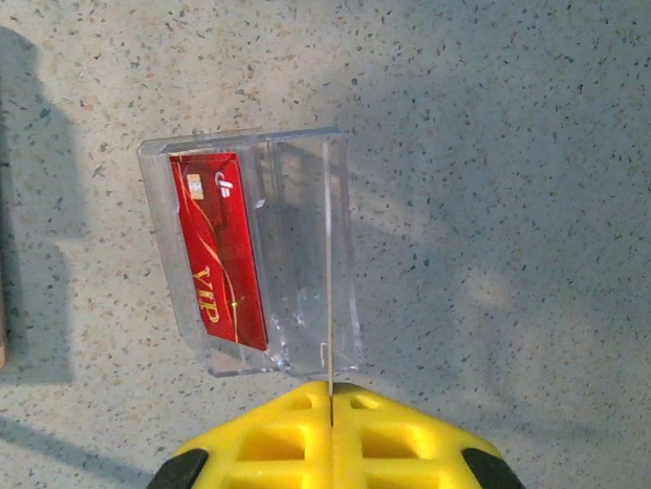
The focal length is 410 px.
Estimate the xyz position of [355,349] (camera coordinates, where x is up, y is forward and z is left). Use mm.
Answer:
(-64, 246, -18)

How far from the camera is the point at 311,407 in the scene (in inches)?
3.04

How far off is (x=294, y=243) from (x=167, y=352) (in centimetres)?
9.2

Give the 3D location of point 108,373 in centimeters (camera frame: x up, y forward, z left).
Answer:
(-7.0, 22.0, 11.8)

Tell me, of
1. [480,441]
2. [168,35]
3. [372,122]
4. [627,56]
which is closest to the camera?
[480,441]

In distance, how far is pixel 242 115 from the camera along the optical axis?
20.0cm

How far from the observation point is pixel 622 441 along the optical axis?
1.087 feet

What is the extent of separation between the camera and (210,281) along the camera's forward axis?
168 millimetres

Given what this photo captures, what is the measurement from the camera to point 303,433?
69mm

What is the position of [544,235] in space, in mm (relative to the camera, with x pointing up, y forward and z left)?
(6, 258, -139)

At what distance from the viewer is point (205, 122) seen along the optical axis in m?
0.197

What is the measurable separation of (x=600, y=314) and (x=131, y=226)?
0.309m

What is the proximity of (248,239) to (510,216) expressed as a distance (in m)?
0.168

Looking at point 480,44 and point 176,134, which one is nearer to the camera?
point 176,134

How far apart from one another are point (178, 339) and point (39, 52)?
0.148 m

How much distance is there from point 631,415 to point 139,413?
367mm

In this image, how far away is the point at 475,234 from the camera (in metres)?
0.247

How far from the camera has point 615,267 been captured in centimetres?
27.9

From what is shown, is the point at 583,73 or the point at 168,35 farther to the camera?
the point at 583,73

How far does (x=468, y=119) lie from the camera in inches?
8.90

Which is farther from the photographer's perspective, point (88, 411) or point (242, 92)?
point (88, 411)

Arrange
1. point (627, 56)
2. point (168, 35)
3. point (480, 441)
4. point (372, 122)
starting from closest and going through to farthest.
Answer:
point (480, 441), point (168, 35), point (372, 122), point (627, 56)

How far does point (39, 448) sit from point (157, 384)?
72mm
